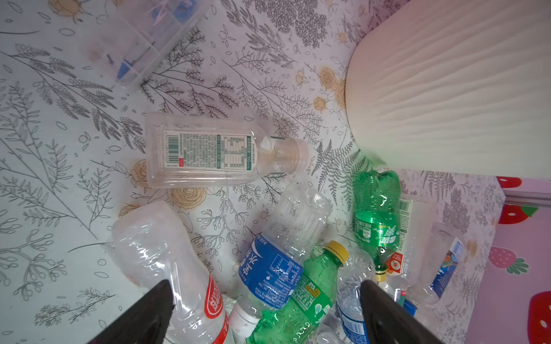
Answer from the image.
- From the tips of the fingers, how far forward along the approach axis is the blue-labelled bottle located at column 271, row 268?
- Close to 7.6 centimeters.
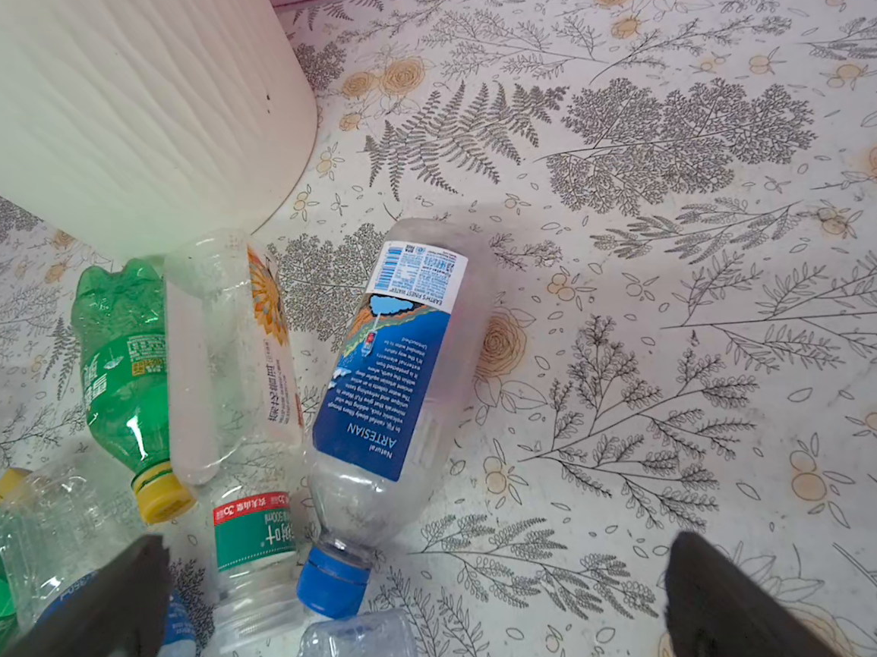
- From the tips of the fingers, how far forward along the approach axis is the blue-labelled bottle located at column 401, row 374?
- Close to 13.0 centimeters.
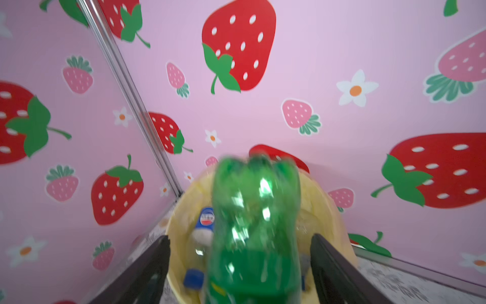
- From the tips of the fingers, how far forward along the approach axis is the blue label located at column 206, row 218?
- Close to 16.0 centimeters.
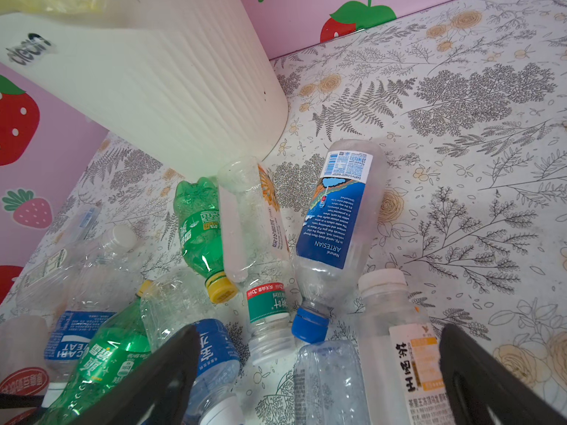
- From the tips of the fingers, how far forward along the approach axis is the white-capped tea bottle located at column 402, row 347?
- Close to 4.4 centimeters.
